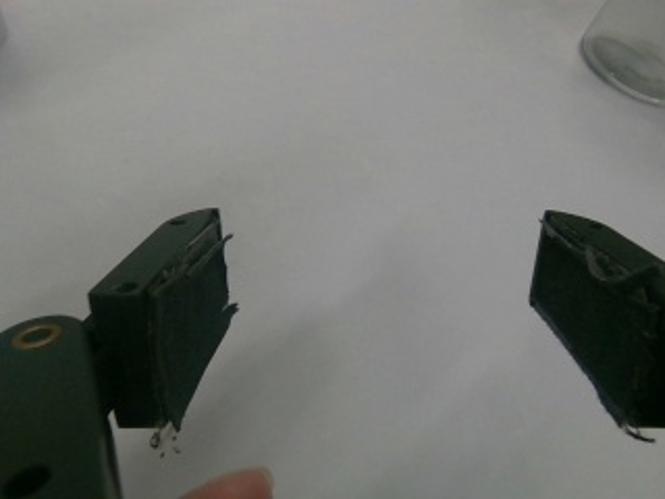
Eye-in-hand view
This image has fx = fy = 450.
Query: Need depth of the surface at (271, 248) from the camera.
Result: The distance between the lens and the surface at (271, 248) is 15.3 centimetres.
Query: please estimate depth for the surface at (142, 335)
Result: From where the picture was taken, the surface at (142, 335) is about 7.2 centimetres away.
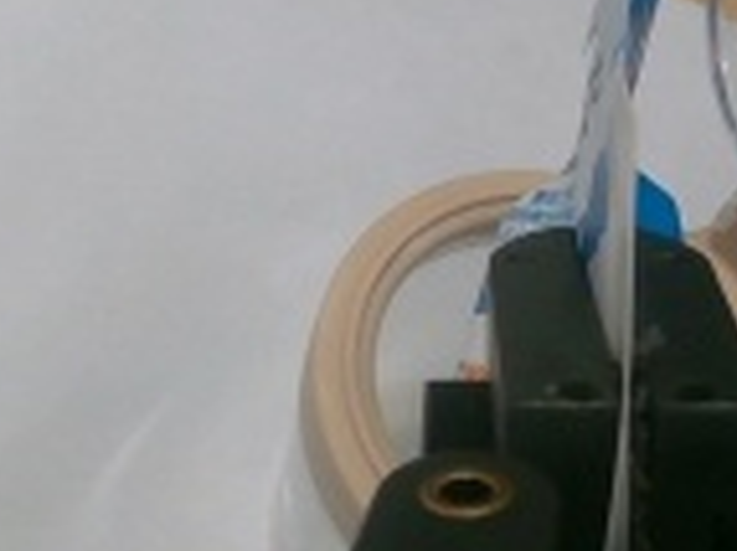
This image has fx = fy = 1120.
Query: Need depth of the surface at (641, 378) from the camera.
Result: The distance between the lens and the surface at (641, 378) is 8.9 centimetres.
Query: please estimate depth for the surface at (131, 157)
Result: From where the picture was taken, the surface at (131, 157) is about 29.4 centimetres away.
